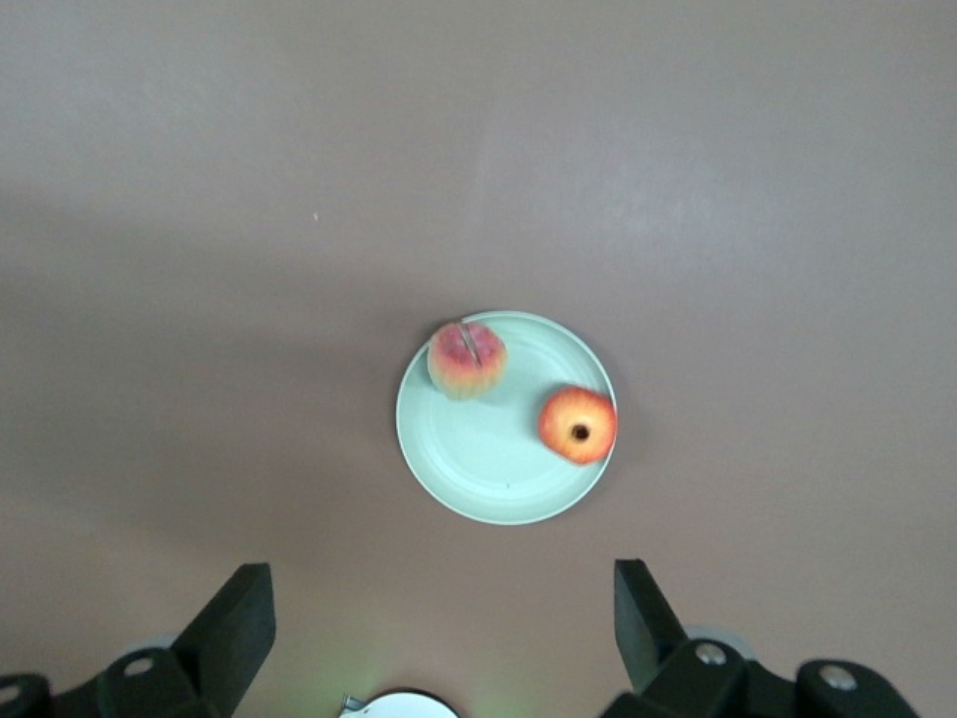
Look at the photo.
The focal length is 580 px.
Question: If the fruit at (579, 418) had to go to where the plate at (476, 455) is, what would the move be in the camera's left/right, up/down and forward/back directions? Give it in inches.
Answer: 3.8 inches left, then 1.8 inches down, then 2.9 inches forward

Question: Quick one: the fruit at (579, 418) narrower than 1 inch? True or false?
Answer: false

